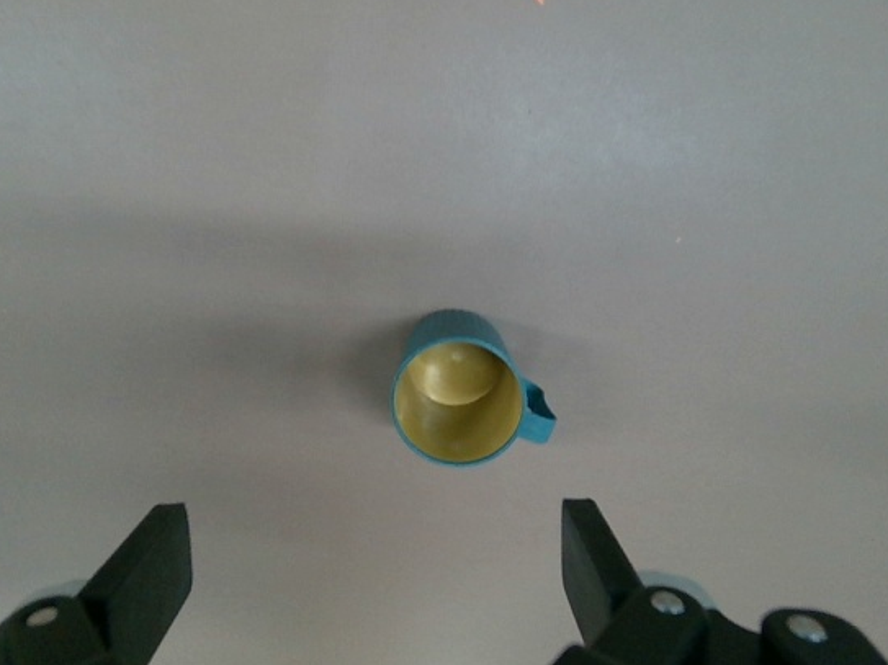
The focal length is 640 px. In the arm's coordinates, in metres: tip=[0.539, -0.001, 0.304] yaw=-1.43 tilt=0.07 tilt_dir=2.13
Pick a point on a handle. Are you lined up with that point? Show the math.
Handle: at (538, 419)
Spot straight below the gripper: (426, 301)
Offset right in the picture ≈ 0.073 m
Offset up in the picture ≈ -0.062 m
Picture right, in the arm's axes = (cos(yaw), sin(yaw)) = (cos(-1.43), sin(-1.43)) = (0.140, -0.990)
Picture up, in the arm's axes = (-sin(yaw), cos(yaw)) = (0.990, 0.140)
Move = offset right * picture right + offset up * picture up = 0.073 * (0.140, -0.990) + (-0.062) * (0.990, 0.140) = (-0.051, -0.081) m
Target = tip + move = (0.539, -0.001) + (-0.051, -0.081) = (0.488, -0.082) m
Length of the move = sqrt((-0.051)^2 + (-0.081)^2) = 0.096 m
Lined up (within 0.02 m)? 0.096 >= 0.02, so no
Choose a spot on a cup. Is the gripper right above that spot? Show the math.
Cup: at (463, 401)
Spot straight below the gripper: (426, 301)
Offset right in the picture ≈ 0.027 m
Offset up in the picture ≈ -0.074 m
Picture right, in the arm's axes = (cos(yaw), sin(yaw)) = (cos(-1.43), sin(-1.43)) = (0.140, -0.990)
Picture up, in the arm's axes = (-sin(yaw), cos(yaw)) = (0.990, 0.140)
Move = offset right * picture right + offset up * picture up = 0.027 * (0.140, -0.990) + (-0.074) * (0.990, 0.140) = (-0.069, -0.037) m
Target = tip + move = (0.539, -0.001) + (-0.069, -0.037) = (0.470, -0.038) m
Length of the move = sqrt((-0.069)^2 + (-0.037)^2) = 0.078 m
Lined up (within 0.02 m)? 0.078 >= 0.02, so no
